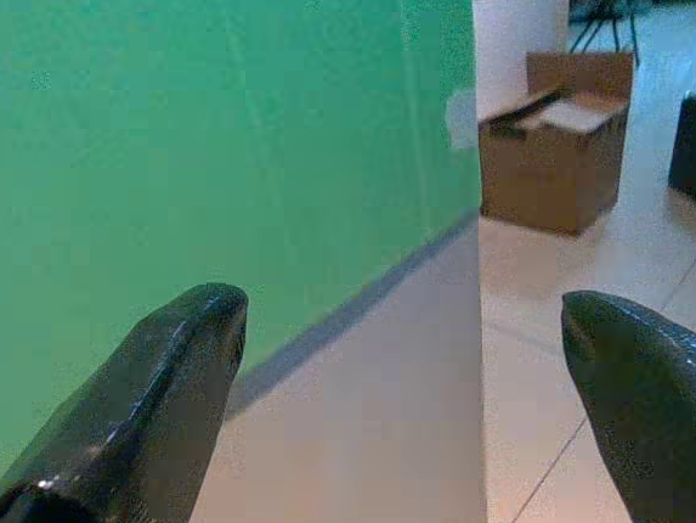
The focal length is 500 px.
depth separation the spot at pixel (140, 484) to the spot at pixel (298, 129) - 198 mm
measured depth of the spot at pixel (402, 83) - 304 mm
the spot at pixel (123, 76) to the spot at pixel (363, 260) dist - 180 mm
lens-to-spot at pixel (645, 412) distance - 71 mm
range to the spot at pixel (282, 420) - 320 mm
